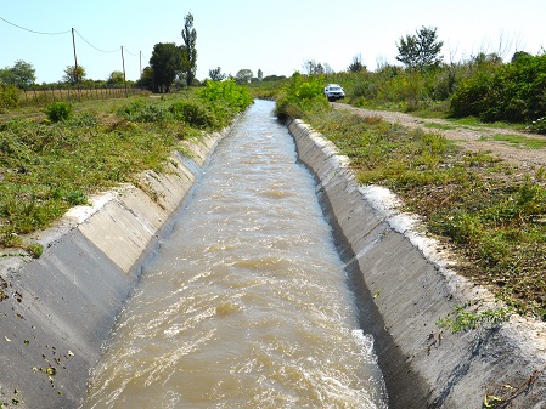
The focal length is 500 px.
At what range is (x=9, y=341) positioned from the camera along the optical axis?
4.66 metres

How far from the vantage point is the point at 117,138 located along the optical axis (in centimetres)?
1432

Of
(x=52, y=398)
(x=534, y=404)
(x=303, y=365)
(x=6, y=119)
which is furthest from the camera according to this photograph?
(x=6, y=119)

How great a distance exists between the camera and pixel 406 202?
28.7 feet

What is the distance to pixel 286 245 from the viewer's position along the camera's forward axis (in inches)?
373

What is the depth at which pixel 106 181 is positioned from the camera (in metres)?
9.64

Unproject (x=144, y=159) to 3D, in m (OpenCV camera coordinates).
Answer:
(-3.22, -1.12, 12.37)

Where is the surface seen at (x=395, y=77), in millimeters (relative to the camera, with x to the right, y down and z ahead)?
(8560, -8927, 35765)

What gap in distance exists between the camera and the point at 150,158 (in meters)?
12.7

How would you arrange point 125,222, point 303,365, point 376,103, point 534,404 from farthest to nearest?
point 376,103
point 125,222
point 303,365
point 534,404

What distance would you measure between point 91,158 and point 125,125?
6.62 metres

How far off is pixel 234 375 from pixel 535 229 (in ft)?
12.7

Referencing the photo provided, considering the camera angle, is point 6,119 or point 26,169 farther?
point 6,119

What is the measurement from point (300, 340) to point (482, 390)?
255 cm

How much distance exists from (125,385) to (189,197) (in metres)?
8.59

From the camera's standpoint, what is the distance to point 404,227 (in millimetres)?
7595

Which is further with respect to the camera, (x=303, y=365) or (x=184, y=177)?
(x=184, y=177)

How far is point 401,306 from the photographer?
6.21m

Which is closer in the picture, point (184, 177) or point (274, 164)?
point (184, 177)

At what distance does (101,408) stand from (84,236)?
3036 mm

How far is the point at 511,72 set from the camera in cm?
1917

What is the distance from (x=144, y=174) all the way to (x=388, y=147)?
648 cm

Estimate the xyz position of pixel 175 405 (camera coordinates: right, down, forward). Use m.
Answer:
(-0.99, 2.05, 5.00)
